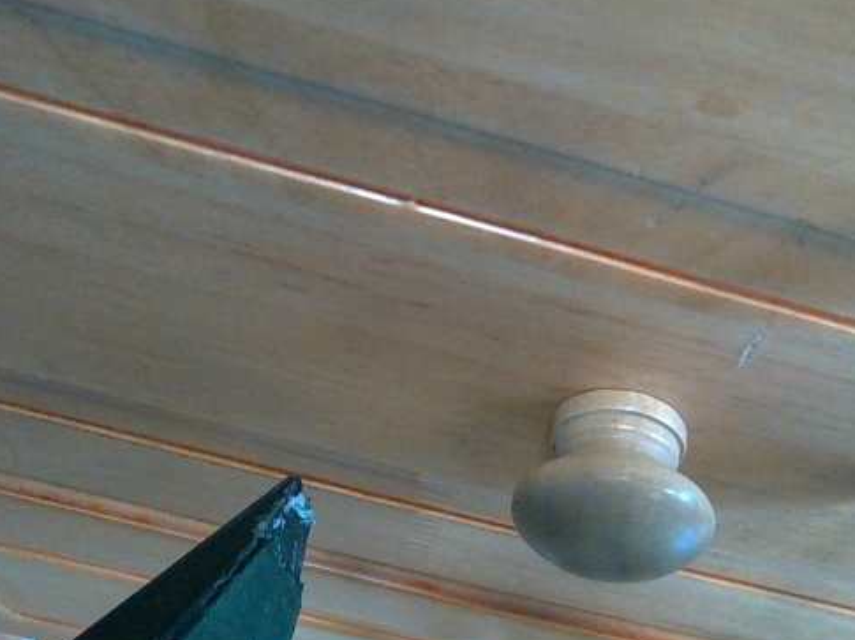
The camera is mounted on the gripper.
Q1. Relative to the gripper, how far over to the left or right is the knob?
A1. right 0.2 centimeters

